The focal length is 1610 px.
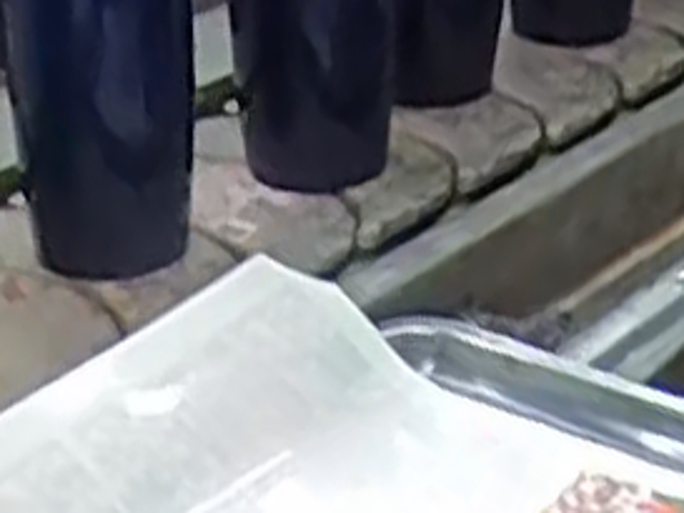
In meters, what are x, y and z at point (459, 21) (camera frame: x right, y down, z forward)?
(0.068, -0.136, 0.931)

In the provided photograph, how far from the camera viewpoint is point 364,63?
829 millimetres

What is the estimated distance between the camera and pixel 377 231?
78.2 centimetres

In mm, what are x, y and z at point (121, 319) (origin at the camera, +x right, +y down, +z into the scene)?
(-99, 28, 719)

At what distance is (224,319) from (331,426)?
0.06 meters

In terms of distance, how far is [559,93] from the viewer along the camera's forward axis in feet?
3.10

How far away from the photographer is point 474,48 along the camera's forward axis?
942 millimetres

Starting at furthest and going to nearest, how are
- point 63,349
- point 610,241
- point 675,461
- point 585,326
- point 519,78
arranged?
1. point 519,78
2. point 610,241
3. point 585,326
4. point 63,349
5. point 675,461

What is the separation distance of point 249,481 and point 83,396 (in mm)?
70

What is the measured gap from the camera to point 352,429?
0.64 m

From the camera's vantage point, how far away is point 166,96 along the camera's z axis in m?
0.74

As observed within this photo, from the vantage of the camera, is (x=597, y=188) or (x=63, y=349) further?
(x=597, y=188)

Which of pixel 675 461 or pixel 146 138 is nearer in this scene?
pixel 675 461

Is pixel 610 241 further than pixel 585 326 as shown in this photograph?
Yes

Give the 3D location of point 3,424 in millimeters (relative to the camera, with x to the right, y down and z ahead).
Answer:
(-123, 61, 585)

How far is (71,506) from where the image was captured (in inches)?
22.95

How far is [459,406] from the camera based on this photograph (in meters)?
0.66

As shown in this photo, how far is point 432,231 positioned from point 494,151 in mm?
86

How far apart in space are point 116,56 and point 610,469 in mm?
285

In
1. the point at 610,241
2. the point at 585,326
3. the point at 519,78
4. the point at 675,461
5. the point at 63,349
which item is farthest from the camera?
the point at 519,78

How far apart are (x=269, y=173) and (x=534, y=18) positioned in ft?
0.91

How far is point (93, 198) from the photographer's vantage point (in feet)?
2.48
